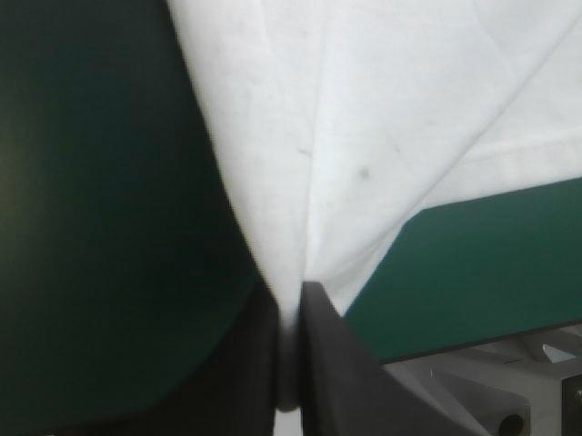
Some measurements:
Operator: How far does point column 336, row 164 lie from the point of view of this shot? Report lengths in m. Format: JSON
Robot: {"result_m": 0.171}
Operator: Estimate depth: point column 378, row 107. Report lengths in m. Format: JSON
Robot: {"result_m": 0.176}
Operator: How much distance separates the camera from point column 35, row 44? Report lengths in m. Format: JSON
Robot: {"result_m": 0.148}
Operator: Report the depth value at point column 412, row 104. Report lengths in m. Format: JSON
Robot: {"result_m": 0.179}
Operator: For this image, determine the depth of point column 103, row 168. Report lengths in m. Format: JSON
Robot: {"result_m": 0.160}
Operator: Distance of point column 518, row 203 from the lens? Report lengths in m. Format: JSON
Robot: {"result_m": 0.202}
Operator: Depth estimate for point column 41, row 207, please. Report lengths in m. Format: JSON
Robot: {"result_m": 0.157}
